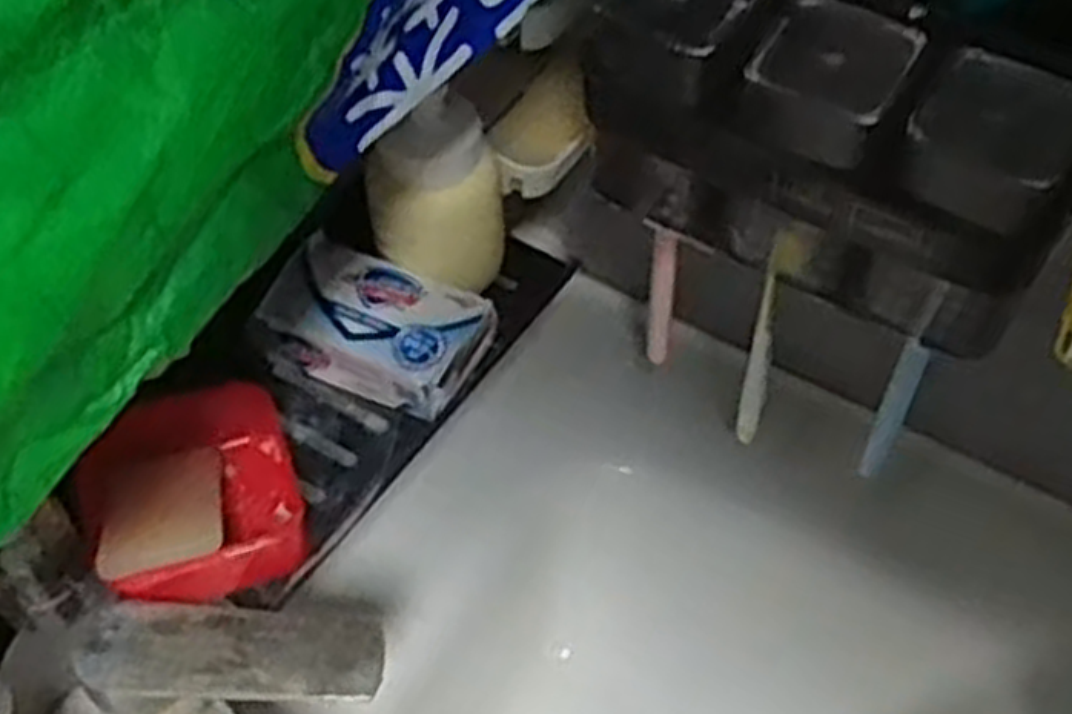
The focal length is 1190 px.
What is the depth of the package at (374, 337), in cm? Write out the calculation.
Edges: (268, 289), (471, 371)
True size ≈ 10.5 cm
Size in pixels = √((471 - 268)² + (371 - 289)²) = 219 px
Distance from the camera = focal length · true size / size in pixels = 1190 · 10.5 / 219 = 57.1 cm
